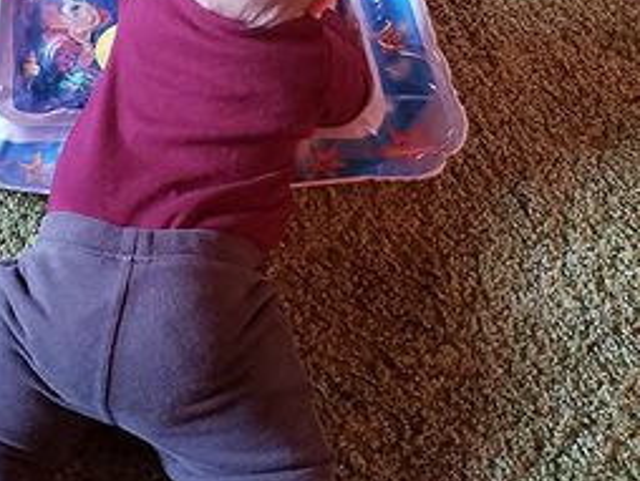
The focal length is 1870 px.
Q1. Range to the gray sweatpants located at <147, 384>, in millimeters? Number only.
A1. 1413

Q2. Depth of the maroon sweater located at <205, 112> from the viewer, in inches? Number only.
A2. 56.6

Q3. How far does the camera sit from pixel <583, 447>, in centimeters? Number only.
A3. 156.1

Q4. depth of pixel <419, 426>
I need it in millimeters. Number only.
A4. 1563

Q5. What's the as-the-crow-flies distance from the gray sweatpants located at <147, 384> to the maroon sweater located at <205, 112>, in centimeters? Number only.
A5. 21.1

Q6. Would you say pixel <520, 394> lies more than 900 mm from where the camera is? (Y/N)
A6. Y.

